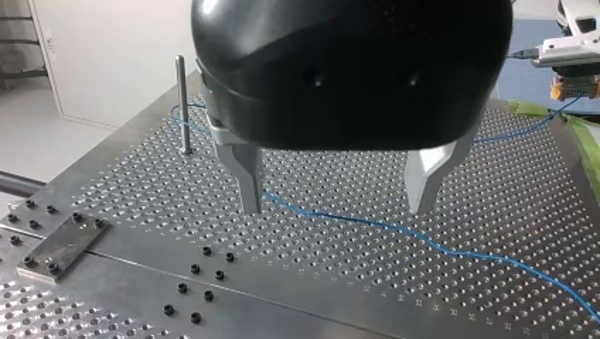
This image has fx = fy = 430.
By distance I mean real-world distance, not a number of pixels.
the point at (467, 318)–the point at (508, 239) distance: 173 mm.
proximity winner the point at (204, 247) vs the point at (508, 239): The point at (204, 247).
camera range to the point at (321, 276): 512 mm.
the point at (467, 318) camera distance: 486 mm.
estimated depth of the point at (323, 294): 490 mm.
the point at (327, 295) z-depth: 489 mm.
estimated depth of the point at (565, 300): 522 mm.
